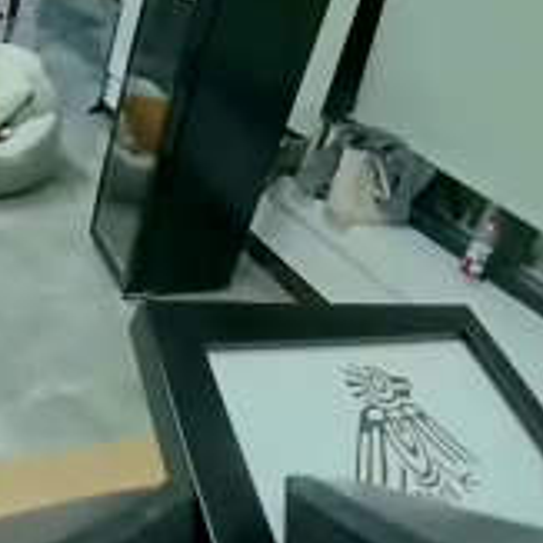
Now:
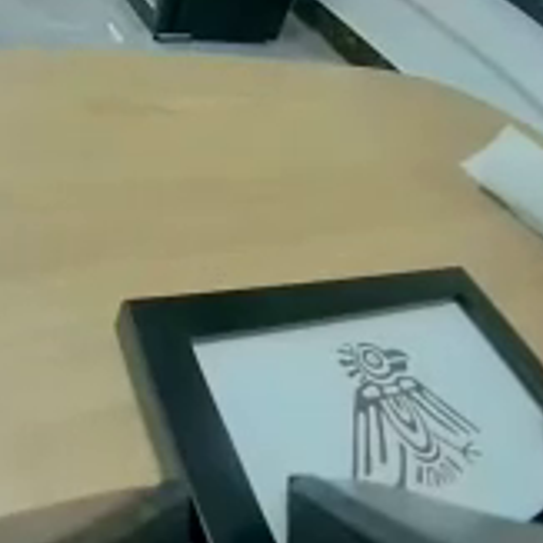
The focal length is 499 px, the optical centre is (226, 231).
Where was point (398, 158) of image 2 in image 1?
hidden
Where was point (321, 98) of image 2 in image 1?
hidden
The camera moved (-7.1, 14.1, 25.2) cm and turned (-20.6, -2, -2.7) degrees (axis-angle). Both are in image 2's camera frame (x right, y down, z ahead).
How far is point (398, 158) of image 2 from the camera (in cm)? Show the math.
In image 1: hidden, so can't triangulate
Depth by eye ≈ 31.0 cm
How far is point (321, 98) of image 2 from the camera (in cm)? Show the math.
In image 1: hidden, so can't triangulate
Depth by eye ≈ 33.1 cm
